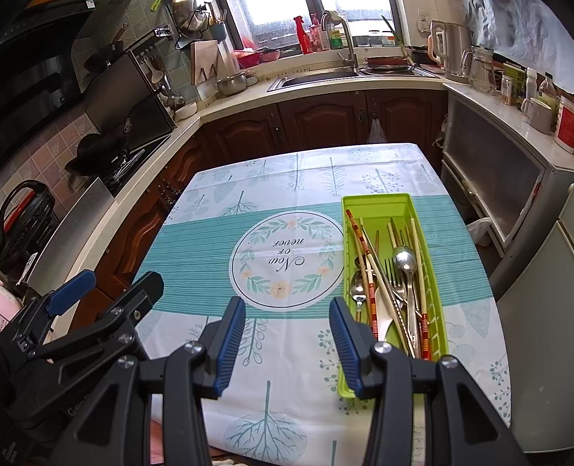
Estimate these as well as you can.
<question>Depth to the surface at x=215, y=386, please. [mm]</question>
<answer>65 mm</answer>
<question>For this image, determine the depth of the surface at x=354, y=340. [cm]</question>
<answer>8.2 cm</answer>
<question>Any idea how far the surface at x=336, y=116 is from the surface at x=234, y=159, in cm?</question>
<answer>51.3 cm</answer>
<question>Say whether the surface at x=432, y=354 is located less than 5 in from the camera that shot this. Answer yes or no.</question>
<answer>No</answer>
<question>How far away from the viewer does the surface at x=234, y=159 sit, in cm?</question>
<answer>107.2 cm</answer>
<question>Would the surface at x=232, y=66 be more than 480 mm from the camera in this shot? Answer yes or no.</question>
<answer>Yes</answer>
